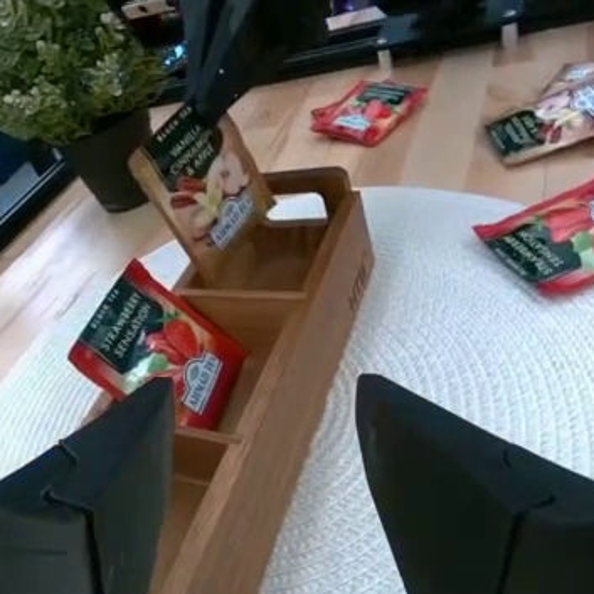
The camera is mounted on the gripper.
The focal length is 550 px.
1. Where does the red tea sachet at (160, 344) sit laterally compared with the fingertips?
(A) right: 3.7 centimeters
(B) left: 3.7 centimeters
B
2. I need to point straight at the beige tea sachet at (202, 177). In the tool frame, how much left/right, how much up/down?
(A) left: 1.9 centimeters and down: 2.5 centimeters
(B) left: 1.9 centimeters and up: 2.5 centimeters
B
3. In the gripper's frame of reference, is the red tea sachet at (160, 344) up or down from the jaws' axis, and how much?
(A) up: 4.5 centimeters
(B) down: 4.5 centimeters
B
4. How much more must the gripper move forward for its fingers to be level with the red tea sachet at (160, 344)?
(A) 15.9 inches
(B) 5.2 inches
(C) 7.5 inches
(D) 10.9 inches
B
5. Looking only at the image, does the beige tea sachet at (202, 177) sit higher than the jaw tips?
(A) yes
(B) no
A
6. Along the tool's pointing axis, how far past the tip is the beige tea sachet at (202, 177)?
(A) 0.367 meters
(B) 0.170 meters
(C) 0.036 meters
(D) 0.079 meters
B
